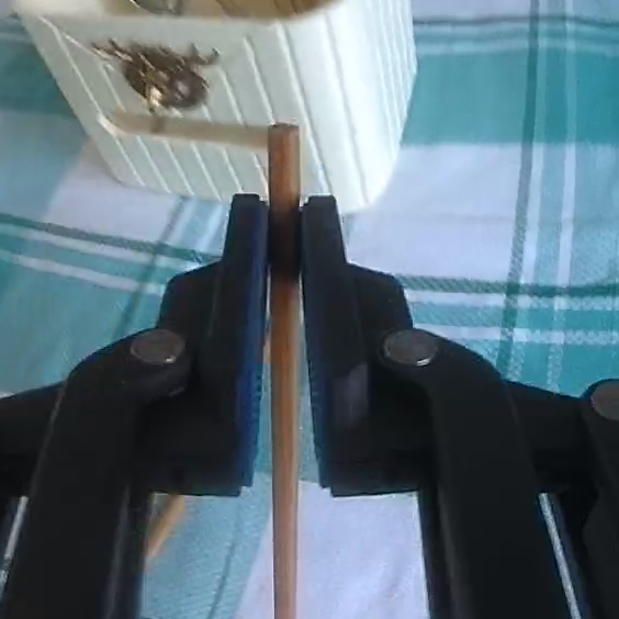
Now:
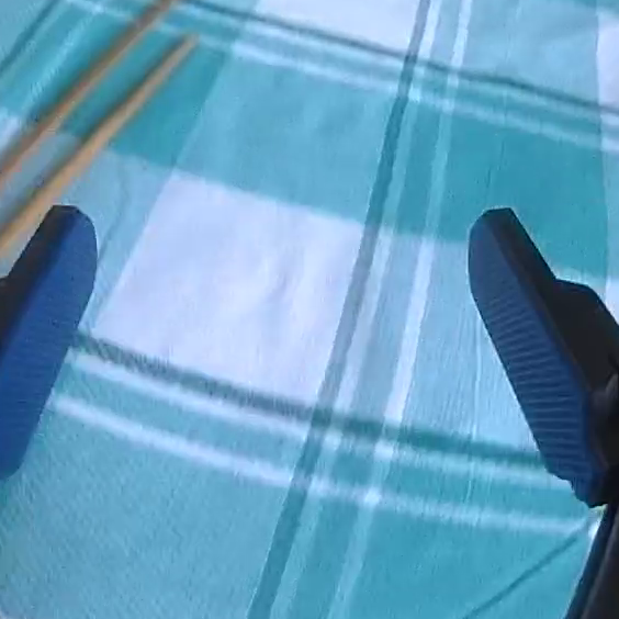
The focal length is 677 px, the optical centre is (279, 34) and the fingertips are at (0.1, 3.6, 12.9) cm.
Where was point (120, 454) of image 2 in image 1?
out of view
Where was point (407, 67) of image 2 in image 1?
[510, 301]
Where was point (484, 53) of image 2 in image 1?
[593, 255]
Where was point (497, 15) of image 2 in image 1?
[603, 197]
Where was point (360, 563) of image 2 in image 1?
out of view
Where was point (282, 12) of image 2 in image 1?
[369, 262]
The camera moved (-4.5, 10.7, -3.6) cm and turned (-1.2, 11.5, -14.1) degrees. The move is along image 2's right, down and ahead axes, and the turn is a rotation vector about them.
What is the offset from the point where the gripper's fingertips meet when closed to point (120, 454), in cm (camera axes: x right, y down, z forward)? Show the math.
In image 1: out of view, so can't triangulate
Estimated depth ≈ 17.2 cm
Right of the camera ≈ -4.8 cm
Down from the camera ≈ 12.7 cm
Offset = (right, down, depth) − fingertips = (-4.8, 12.7, 17.2) − (0.1, 3.6, 12.9) = (-4.9, 9.1, 4.3) cm
Between the fingers? no
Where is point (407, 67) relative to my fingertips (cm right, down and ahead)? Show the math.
In image 1: (510, 301)
Lens distortion: too large to triangulate
Estimated depth ≈ 31.3 cm
Right of the camera = (x − centre x) × depth ÷ focal length = (407 − 279) × 31.3 ÷ 677 = 5.9 cm
Down from the camera = (y − centre y) × depth ÷ focal length = (67 − 34) × 31.3 ÷ 677 = 1.5 cm
Offset = (right, down, depth) − fingertips = (5.9, 1.5, 31.3) − (0.1, 3.6, 12.9) = (5.8, -2.1, 18.4) cm
Between the fingers? no
